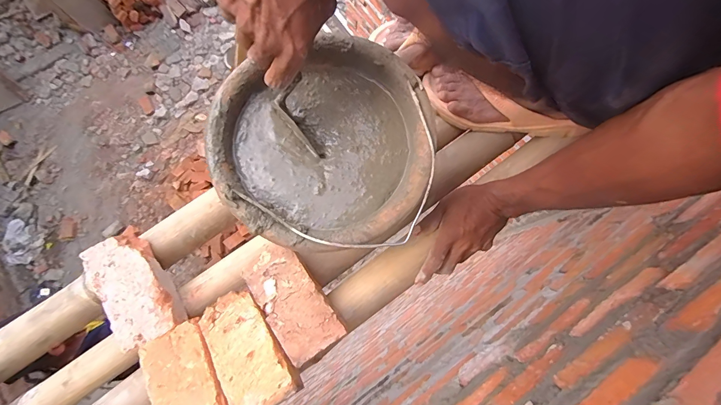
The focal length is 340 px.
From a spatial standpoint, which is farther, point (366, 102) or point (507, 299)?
point (507, 299)

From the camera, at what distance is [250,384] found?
1.342ft

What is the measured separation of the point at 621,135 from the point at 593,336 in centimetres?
28.2

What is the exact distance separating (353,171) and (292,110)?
11.0 cm

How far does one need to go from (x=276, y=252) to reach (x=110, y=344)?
27.6cm

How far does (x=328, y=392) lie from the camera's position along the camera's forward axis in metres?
1.072

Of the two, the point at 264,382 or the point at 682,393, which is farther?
the point at 264,382

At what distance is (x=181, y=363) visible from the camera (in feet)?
1.398

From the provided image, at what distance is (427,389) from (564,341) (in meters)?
0.274

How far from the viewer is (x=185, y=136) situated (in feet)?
8.550

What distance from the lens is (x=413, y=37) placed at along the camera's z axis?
1.722ft

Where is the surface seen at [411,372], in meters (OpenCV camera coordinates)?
(0.116, 0.386, 0.767)

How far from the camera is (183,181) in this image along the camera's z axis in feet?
8.016

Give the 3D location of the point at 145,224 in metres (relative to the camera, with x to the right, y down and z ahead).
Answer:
(-1.550, 0.156, 2.435)

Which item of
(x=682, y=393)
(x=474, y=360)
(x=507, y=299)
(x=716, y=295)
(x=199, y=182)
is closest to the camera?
(x=682, y=393)

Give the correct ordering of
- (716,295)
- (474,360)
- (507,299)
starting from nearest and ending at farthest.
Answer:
(716,295) < (474,360) < (507,299)

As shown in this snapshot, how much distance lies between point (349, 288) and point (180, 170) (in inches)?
95.72

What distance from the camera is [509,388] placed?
446mm

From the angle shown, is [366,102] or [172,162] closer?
[366,102]

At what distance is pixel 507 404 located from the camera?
0.418 m

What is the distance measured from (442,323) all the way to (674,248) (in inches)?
23.07

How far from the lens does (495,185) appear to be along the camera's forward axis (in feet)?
1.445

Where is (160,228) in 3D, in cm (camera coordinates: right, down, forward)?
(-30.6, 4.0, 51.7)
